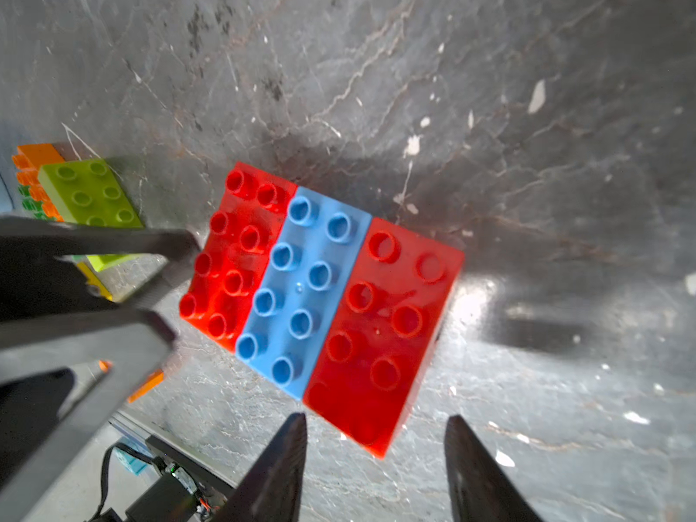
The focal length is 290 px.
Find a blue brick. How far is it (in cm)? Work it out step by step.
Pixel: (301, 288)
Opposite edges: (266, 378), (334, 200)
Apparent size = √((334 - 266)² + (378 - 200)²) = 191 px
True size ≈ 6.1 cm
Depth = focal length · true size / apparent size = 290 · 6.1 / 191 = 9.3 cm
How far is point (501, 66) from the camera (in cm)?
8.0
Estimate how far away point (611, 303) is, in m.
0.09
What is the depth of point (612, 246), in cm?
8.3
